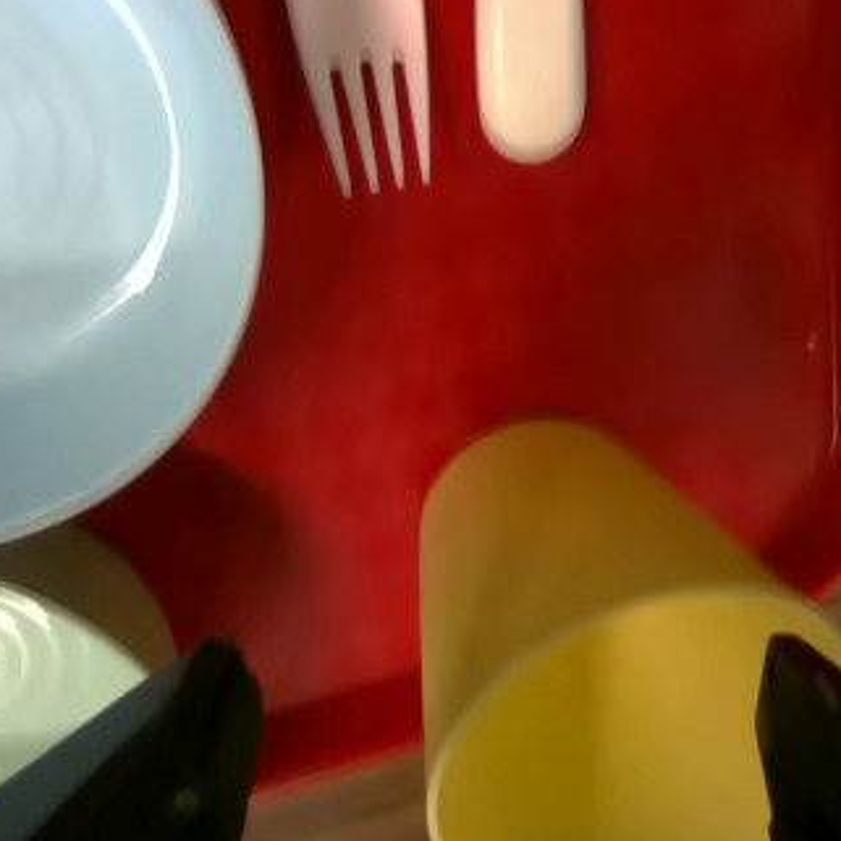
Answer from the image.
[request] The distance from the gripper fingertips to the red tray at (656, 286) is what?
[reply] 121 mm
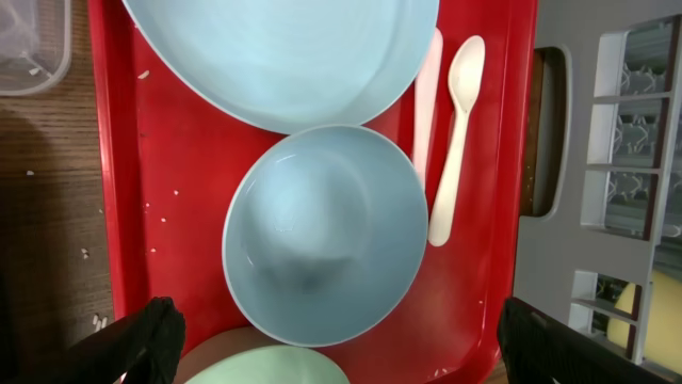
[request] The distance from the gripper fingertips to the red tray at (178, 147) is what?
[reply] 135 mm
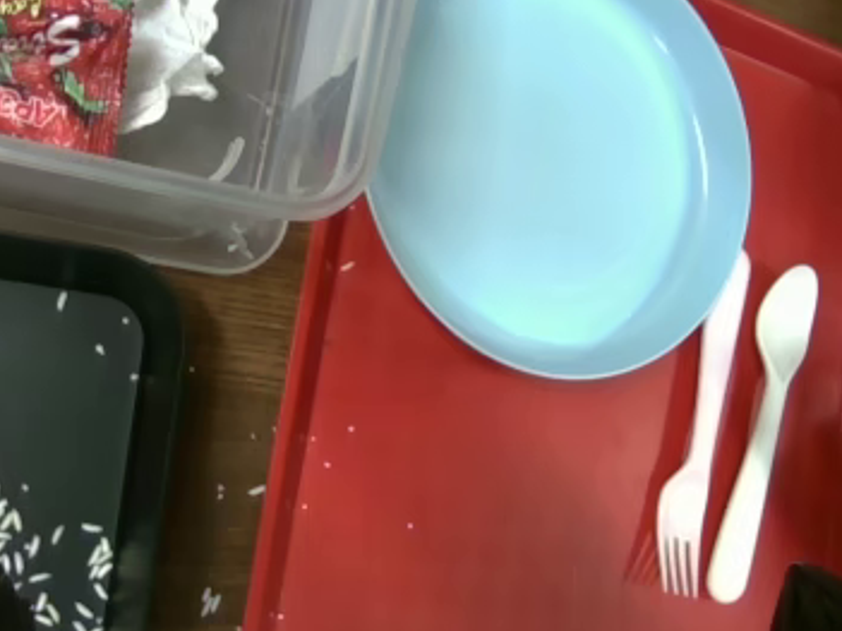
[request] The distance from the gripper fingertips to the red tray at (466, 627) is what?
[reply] 228 mm
